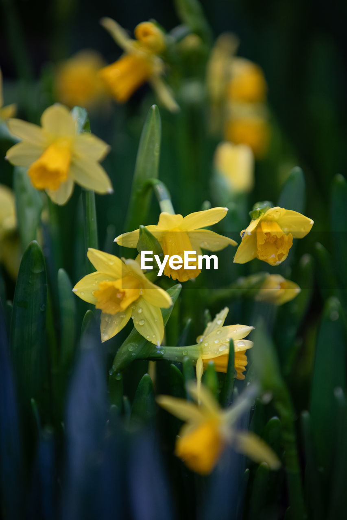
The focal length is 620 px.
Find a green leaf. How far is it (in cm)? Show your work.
Position in the image: (31, 330)
Edges: (29, 414), (31, 243)
Size in the image = √((31 − 29)² + (414 − 243)²) = 171 px
Physical size ≈ 8.3 cm
Depth = focal length × physical size / size in the image = 620 × 8.3 / 171 = 30.1 cm
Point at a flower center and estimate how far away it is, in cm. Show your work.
Position in the image: (178, 249)
Edges: (172, 229), (185, 281)
Size in the image = √((185 − 172)² + (281 − 229)²) = 54 px
Physical size ≈ 2.4 cm
Depth = focal length × physical size / size in the image = 620 × 2.4 / 54 = 27.6 cm
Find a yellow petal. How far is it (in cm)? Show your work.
Position in the image: (203, 218)
Edges: (180, 226), (227, 211)
Size in the image = √((227 − 180)² + (226 − 211)²) = 49 px
Physical size ≈ 2.2 cm
Depth = focal length × physical size / size in the image = 620 × 2.2 / 49 = 27.8 cm
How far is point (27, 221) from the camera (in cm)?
35.9
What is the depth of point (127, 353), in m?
0.281
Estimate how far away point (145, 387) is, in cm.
28.1
